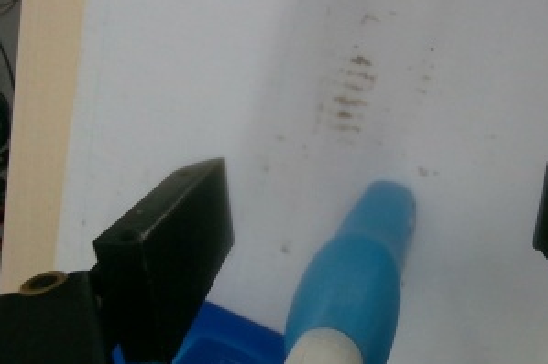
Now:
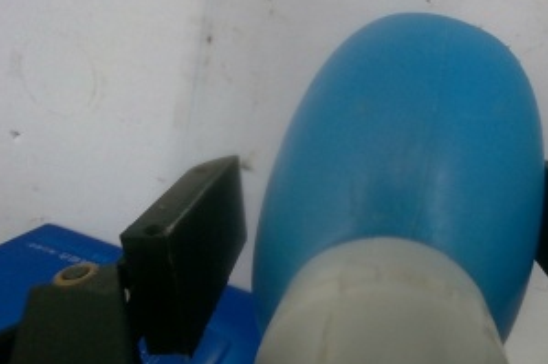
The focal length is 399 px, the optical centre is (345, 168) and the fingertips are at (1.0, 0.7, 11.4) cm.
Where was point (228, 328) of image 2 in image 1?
[266, 357]
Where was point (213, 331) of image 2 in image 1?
[255, 358]
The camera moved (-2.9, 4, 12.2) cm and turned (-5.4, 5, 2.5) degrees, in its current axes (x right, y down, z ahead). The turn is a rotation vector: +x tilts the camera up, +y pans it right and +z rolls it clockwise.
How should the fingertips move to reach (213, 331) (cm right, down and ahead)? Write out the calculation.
Match in image 1: (255, 358)
Lens distortion: small, but the parallax is too slight for a reliable depth
Depth: about 22.7 cm
Right of the camera = (x - centre x) * depth / focal length = (213 - 345) * 22.7 / 399 = -7.5 cm
Down from the camera = (y - centre y) * depth / focal length = (331 - 168) * 22.7 / 399 = 9.3 cm
Offset = (right, down, depth) - fingertips = (-7.5, 9.3, 22.7) - (1.0, 0.7, 11.4) = (-8.5, 8.6, 11.3) cm
Would the fingertips close on that exact spot? no
